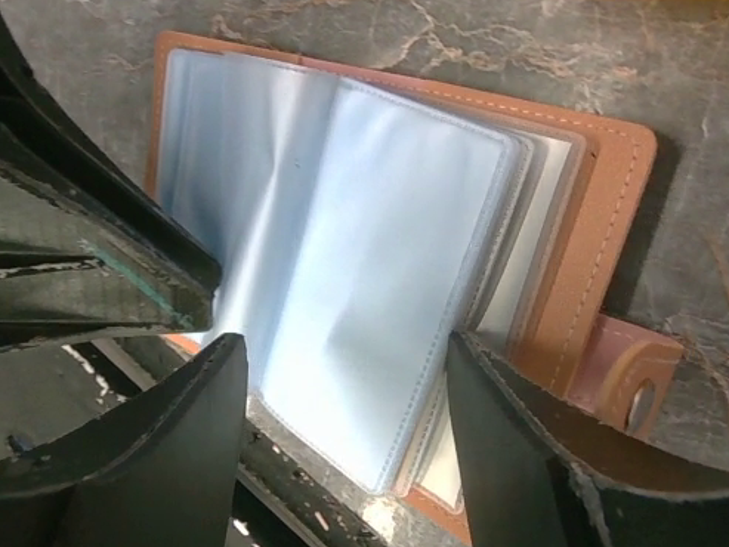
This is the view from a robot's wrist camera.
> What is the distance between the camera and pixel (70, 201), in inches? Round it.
around 6 inches
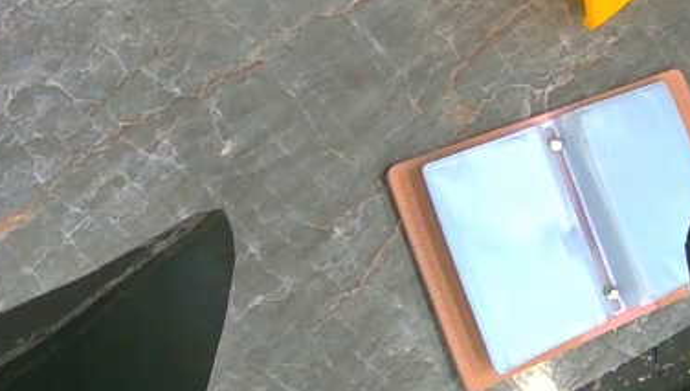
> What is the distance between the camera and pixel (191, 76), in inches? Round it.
around 14 inches
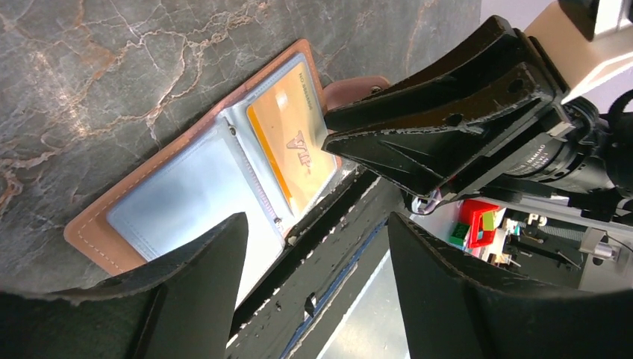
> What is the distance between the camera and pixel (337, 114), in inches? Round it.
around 9 inches
